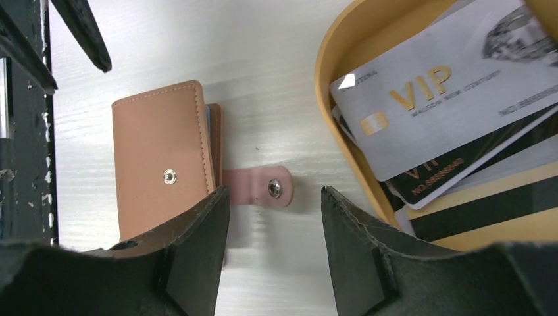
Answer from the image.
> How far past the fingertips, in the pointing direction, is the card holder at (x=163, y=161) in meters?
0.022 m
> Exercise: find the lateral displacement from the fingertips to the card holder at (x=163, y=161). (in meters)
left: 0.065 m
